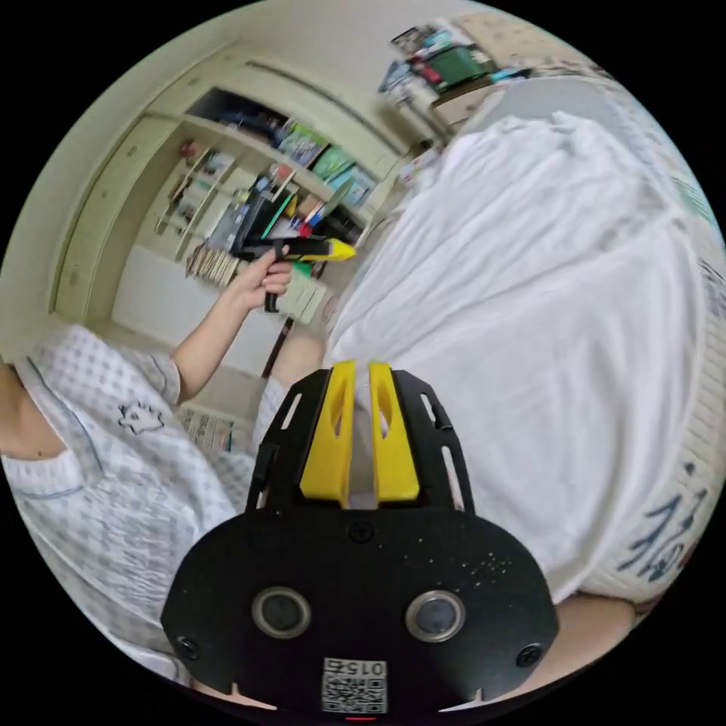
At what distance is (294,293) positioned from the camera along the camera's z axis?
192.4 cm

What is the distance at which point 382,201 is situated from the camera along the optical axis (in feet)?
5.781

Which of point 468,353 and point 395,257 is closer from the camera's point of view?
point 468,353

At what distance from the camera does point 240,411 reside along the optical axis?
2.226 meters

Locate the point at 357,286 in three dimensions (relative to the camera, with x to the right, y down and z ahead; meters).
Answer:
(-0.015, -0.162, 0.394)

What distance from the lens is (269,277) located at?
29.6cm

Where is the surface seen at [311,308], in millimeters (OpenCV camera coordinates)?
(-536, -624, 2051)

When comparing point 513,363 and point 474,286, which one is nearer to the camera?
point 513,363

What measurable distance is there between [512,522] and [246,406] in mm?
2643

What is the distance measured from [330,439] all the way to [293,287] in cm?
210.5

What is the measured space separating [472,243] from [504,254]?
0.174 ft

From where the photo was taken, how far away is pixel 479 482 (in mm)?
144

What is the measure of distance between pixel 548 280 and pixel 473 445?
0.522 ft

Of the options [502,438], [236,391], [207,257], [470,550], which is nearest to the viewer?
[470,550]

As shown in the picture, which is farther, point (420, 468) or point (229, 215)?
point (229, 215)

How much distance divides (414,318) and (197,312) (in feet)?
8.082

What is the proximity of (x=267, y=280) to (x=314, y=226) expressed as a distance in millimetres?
1977

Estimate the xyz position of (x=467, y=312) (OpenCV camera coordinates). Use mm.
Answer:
(103, -59, 196)

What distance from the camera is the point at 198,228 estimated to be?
4.860 ft

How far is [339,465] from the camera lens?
0.067m

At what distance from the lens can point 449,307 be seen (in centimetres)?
21.5

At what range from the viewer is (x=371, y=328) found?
308 millimetres

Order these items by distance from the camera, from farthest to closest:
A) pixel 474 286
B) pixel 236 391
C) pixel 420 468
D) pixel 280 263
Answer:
pixel 236 391
pixel 280 263
pixel 474 286
pixel 420 468
